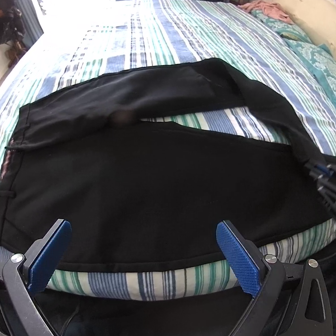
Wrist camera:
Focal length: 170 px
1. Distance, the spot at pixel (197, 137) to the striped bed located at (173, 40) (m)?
Best guess: 0.451 meters.
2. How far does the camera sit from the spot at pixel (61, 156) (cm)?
Its depth is about 24.2 centimeters.
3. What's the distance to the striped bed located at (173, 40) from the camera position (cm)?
Somewhere near 49.4 centimeters.
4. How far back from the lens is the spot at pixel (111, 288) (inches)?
The spot at pixel (111, 288) sits about 7.0 inches away.
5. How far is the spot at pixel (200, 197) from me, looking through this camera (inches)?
It's about 9.2 inches away.
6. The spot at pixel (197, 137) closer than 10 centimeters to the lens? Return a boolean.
false
